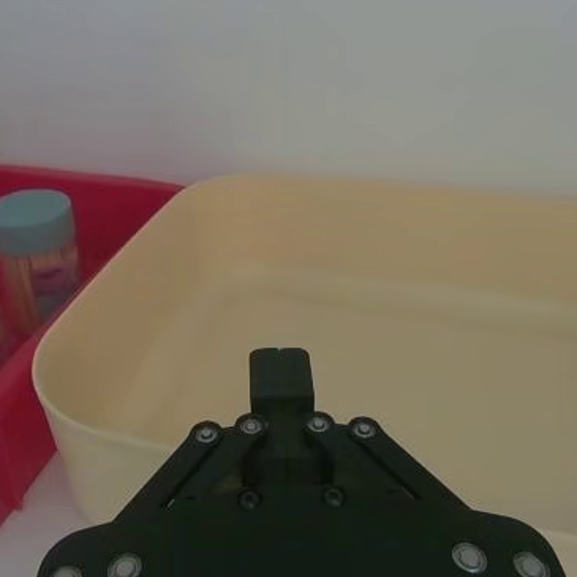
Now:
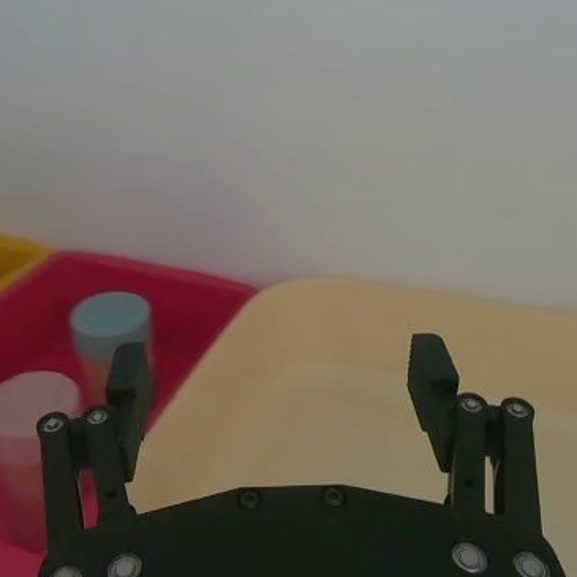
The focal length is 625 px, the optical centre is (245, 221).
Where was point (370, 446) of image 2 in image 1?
[306, 335]
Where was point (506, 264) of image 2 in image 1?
[435, 146]
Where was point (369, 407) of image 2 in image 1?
[304, 301]
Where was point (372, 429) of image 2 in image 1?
[307, 320]
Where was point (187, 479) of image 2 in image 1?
[114, 364]
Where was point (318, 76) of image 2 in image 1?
out of view
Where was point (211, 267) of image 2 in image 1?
[137, 173]
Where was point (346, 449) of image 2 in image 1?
[282, 339]
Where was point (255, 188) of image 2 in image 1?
[179, 82]
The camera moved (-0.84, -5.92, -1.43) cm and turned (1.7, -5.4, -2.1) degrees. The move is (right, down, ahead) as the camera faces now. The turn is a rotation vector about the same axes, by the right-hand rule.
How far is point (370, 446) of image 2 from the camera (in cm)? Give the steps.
Match in image 1: (306, 335)
Lens distortion: small
Without the rotation = (306, 335) rotated by (-1.7, 5.4, 2.1) degrees = (362, 359)
Shift in y = 359 - 446 = -87 px
Pixels from centre = 359 - 221 = 138 px
Depth = (focal length * move down - pixels from centre * move ahead) / shift = (625 * (-5.92) - 138 * (-1.43)) / (-87) = (-3700 - (-197.34)) / (-87) = -3502.66 / (-87) = 40.3 cm
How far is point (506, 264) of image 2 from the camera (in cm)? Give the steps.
Match in image 1: (435, 146)
Lens distortion: small
Without the rotation = (435, 146) rotated by (-1.7, 5.4, 2.1) degrees = (503, 171)
Shift in y = 171 - 264 = -93 px
Pixels from centre = 171 - 221 = -50 px
Depth = (focal length * move down - pixels from centre * move ahead) / shift = (625 * (-5.92) - (-50) * (-1.43)) / (-93) = (-3700 - 71.5) / (-93) = -3771.5 / (-93) = 40.6 cm
